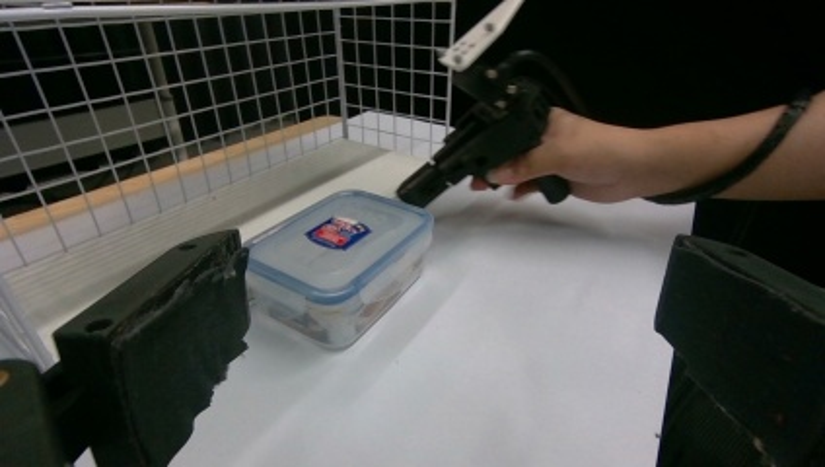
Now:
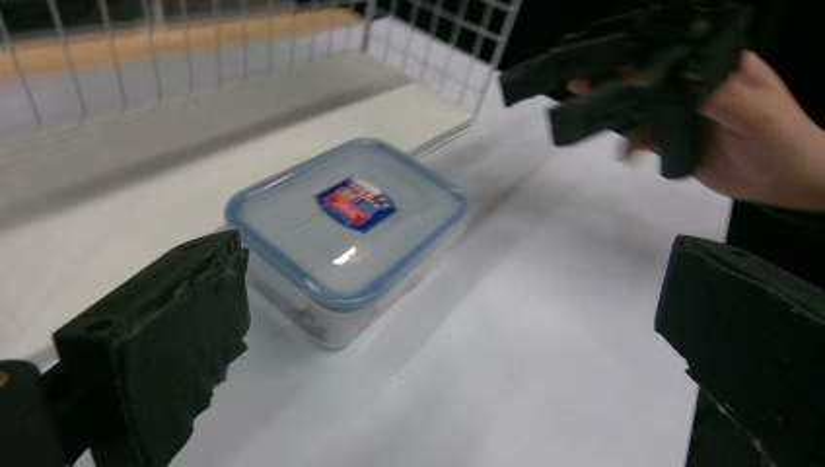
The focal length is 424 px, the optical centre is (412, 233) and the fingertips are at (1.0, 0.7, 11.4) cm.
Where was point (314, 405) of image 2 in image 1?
[323, 392]
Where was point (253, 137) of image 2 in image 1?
[260, 213]
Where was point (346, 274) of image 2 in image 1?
[333, 277]
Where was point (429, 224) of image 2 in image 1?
[398, 236]
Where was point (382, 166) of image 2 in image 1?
[357, 206]
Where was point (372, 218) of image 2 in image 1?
[351, 240]
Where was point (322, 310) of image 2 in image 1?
[316, 307]
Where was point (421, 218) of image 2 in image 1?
[392, 233]
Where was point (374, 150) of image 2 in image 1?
[351, 197]
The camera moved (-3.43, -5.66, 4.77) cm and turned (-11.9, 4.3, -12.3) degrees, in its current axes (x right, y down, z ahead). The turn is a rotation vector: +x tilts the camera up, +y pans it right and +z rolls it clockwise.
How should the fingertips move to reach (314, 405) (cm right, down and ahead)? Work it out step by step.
Match in image 1: (323, 392)
Lens distortion: small
With the camera's turn undone = (323, 392) rotated by (11.9, -4.3, 12.3) degrees = (273, 276)
Parallax in y = 276 - 405 = -129 px
Pixels from centre = 276 - 233 = 43 px
Depth = (focal length * move down - pixels from centre * move ahead) / parallax = (424 * (-5.66) - 43 * 4.77) / (-129) = (-2399.84 - 205.11) / (-129) = -2604.95 / (-129) = 20.2 cm
Right of the camera = (x - centre x) * depth / focal length = (314 - 412) * 20.2 / 424 = -4.7 cm
Down from the camera = (y - centre y) * depth / focal length = (405 - 233) * 20.2 / 424 = 8.2 cm
Offset = (right, down, depth) - fingertips = (-4.7, 8.2, 20.2) - (1.0, 0.7, 11.4) = (-5.7, 7.5, 8.8) cm
Between the fingers? no
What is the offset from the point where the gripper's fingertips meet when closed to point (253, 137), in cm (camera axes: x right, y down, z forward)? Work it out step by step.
Match in image 1: (260, 213)
Lens distortion: small
With the camera's turn undone = (260, 213) rotated by (11.9, -4.3, 12.3) degrees = (234, 83)
Parallax in y = 83 - 137 = -54 px
Pixels from centre = 83 - 233 = -150 px
Depth = (focal length * move down - pixels from centre * move ahead) / parallax = (424 * (-5.66) - (-150) * 4.77) / (-54) = (-2399.84 - (-715.5)) / (-54) = -1684.34 / (-54) = 31.2 cm
Right of the camera = (x - centre x) * depth / focal length = (253 - 412) * 31.2 / 424 = -11.7 cm
Down from the camera = (y - centre y) * depth / focal length = (137 - 233) * 31.2 / 424 = -7.1 cm
Offset = (right, down, depth) - fingertips = (-11.7, -7.1, 31.2) - (1.0, 0.7, 11.4) = (-12.7, -7.8, 19.8) cm
Between the fingers? no
